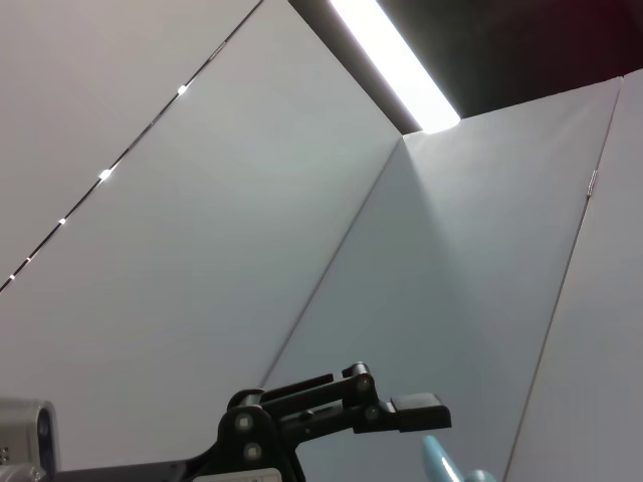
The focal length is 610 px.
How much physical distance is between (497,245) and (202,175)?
42.6 centimetres

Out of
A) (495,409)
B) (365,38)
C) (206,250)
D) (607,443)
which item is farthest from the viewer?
(365,38)

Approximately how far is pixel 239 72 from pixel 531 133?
0.461 metres

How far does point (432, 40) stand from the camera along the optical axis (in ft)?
10.767

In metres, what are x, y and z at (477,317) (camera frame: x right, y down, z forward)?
(0.182, 0.092, 0.744)

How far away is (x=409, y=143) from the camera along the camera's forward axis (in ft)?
3.844

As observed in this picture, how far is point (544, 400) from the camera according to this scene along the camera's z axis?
0.610m

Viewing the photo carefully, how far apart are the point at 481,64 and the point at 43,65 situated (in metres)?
2.841

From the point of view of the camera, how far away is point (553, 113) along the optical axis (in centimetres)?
94.6

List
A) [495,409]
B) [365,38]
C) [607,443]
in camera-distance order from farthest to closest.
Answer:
[365,38], [495,409], [607,443]

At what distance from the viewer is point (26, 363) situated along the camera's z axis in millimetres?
700

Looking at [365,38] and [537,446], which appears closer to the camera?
[537,446]

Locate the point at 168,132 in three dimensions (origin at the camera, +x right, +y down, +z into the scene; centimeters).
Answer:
(-22.3, -15.4, 85.2)

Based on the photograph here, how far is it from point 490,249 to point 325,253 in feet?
1.016

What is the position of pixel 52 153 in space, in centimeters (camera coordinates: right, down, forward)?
(-33.3, -10.8, 74.3)

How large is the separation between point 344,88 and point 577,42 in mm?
2247

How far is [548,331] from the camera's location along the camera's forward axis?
663 mm

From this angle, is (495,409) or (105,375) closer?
(495,409)

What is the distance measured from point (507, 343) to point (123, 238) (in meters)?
0.494

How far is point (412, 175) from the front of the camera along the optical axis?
1081 mm

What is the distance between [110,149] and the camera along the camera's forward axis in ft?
2.597

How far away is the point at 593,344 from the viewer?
0.617 meters

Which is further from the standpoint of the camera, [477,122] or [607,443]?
[477,122]
